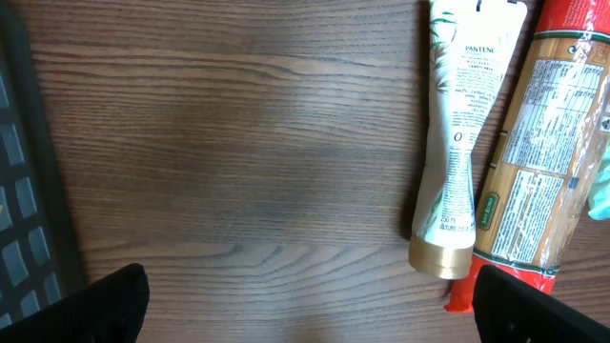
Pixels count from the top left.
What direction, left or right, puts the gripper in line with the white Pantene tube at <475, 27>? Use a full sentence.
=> Relative to the gripper, the white Pantene tube at <475, 27> is on the right.
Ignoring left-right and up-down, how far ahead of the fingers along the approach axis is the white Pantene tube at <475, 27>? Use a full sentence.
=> For the fingertips to be even with the white Pantene tube at <475, 27>, the arm must advance 6.8 in.
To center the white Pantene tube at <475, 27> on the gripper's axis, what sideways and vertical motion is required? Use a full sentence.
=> The in-plane displacement from the gripper axis to the white Pantene tube at <475, 27> amounts to 4.8 in right and 2.7 in up.
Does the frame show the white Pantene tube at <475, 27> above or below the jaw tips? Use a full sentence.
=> In the frame, the white Pantene tube at <475, 27> is above the jaw tips.
